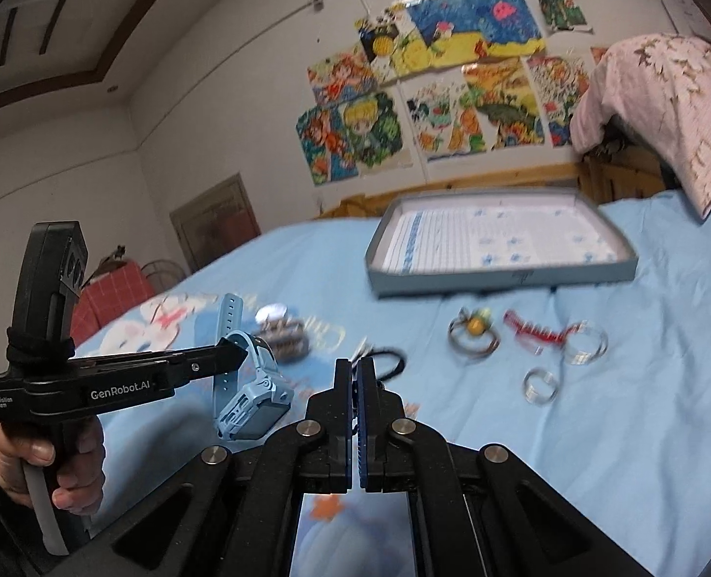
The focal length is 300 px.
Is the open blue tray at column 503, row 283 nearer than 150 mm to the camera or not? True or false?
False.
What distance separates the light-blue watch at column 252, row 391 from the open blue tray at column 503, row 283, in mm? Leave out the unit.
275
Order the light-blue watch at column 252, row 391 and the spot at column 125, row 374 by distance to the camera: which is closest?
spot at column 125, row 374
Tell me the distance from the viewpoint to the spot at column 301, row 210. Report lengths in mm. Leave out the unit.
1519
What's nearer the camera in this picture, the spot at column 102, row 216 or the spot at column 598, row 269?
spot at column 598, row 269
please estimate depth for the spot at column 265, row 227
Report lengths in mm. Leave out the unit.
1679
